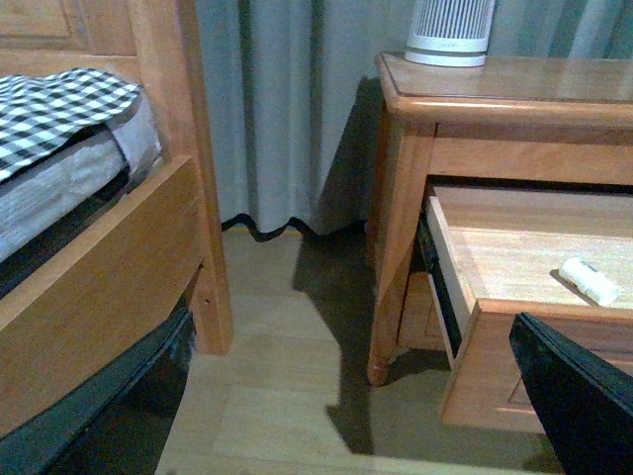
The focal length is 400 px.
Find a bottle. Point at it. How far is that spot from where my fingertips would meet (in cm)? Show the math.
Where the fingertips would meet: at (350, 326), depth ≈ 10.2 cm
Bottle: at (590, 279), depth ≈ 31.6 cm
Ahead = object depth − fingertip depth = 31.6 − 10.2 = 21.4 cm
Right of the fingertips ≈ 21.3 cm
Down from the fingertips ≈ 0.8 cm
Total distance = √(ahead² + right² + down²) = √(21.4² + 21.3² + 0.8²) = 30.2 cm
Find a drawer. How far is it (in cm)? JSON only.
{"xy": [495, 335], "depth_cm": 25.9}
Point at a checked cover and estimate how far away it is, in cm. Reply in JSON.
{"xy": [55, 110], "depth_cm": 36.9}
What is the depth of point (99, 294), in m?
0.347
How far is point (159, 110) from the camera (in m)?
0.483
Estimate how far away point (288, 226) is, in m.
1.160
